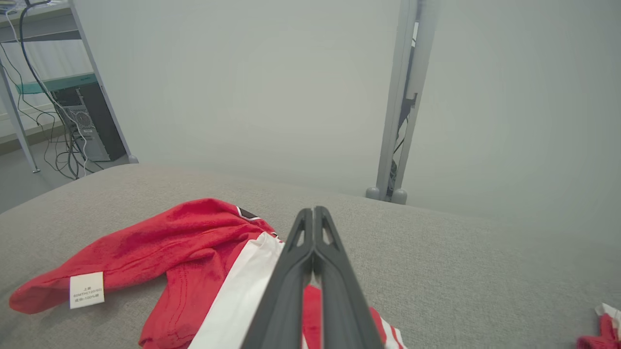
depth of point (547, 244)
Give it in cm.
Roughly 32.3 centimeters
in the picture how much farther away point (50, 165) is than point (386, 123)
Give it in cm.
Roughly 94.4 centimeters
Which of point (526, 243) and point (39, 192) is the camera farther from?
Point (39, 192)
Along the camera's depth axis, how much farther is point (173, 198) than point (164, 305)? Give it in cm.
Roughly 20.1 centimeters
